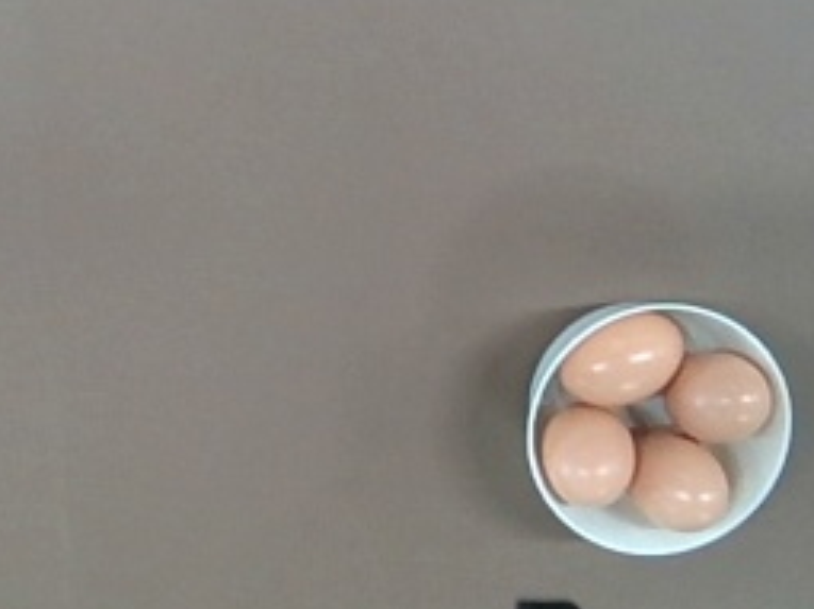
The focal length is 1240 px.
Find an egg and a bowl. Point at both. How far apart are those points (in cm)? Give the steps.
Egg: pixel (630, 355), depth ≈ 55.0 cm
Bowl: pixel (751, 460), depth ≈ 57.2 cm
Gap across the image ≈ 8.3 cm
Depth gap = 57.2 − 55.0 = 2.2 cm
Total distance = √(gap across the image² + depth gap²) = √(8.3² + 2.2²) = 8.6 cm
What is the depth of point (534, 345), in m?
0.591
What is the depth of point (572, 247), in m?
0.582
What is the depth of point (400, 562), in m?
0.610
